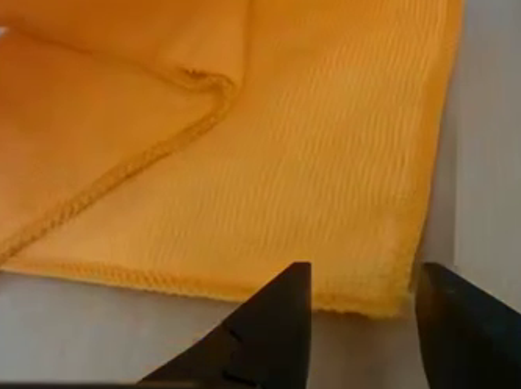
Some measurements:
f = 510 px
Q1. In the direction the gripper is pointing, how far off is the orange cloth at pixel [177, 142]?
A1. The orange cloth at pixel [177, 142]: 5.8 cm.

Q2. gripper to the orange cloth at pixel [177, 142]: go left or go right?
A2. For the orange cloth at pixel [177, 142], it's left.

